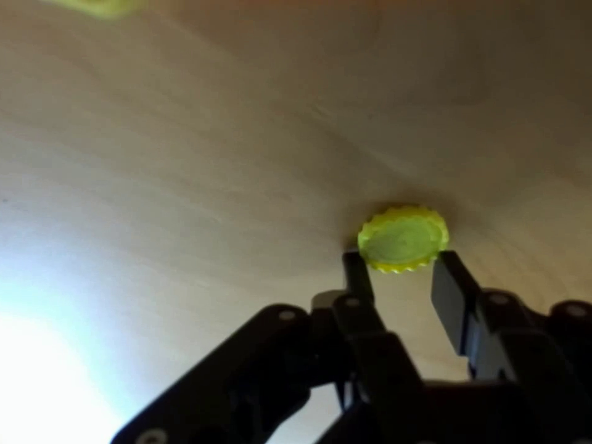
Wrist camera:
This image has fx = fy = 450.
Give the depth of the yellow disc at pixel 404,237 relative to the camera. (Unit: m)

0.154 m

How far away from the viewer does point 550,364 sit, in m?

0.089 m

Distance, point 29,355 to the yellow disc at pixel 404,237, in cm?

17.9 cm

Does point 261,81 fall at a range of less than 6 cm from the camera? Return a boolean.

false

